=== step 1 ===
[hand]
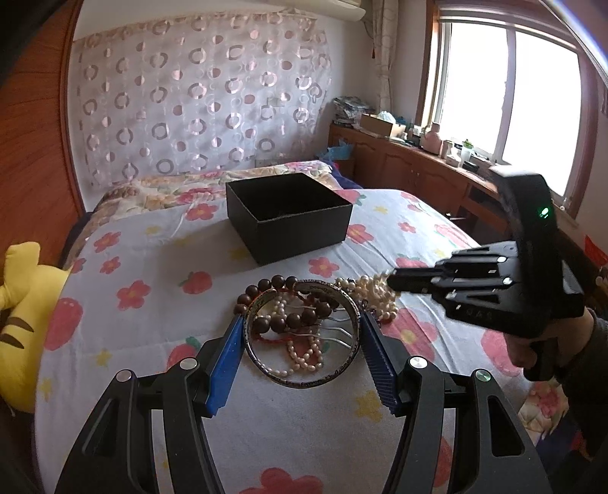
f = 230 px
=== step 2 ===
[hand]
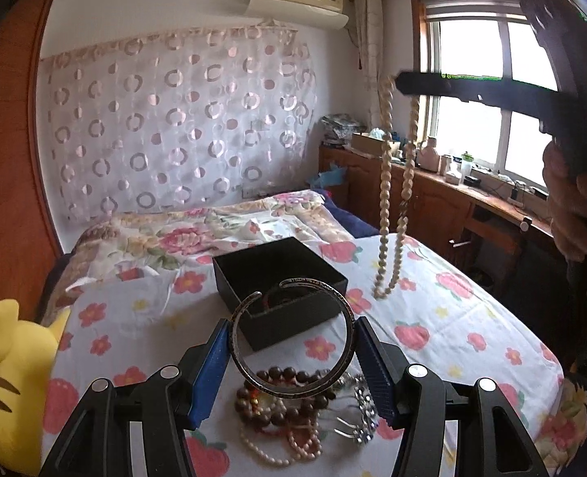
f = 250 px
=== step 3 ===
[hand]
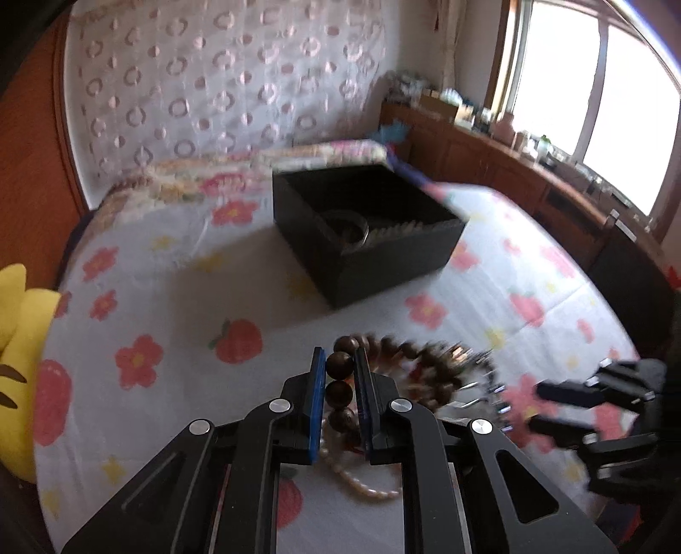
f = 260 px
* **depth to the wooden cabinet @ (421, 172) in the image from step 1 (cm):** 134
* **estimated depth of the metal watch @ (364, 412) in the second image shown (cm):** 19
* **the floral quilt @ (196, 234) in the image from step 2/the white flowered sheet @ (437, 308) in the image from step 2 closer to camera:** white flowered sheet
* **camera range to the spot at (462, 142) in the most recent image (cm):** 129
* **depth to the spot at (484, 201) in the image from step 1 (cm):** 103
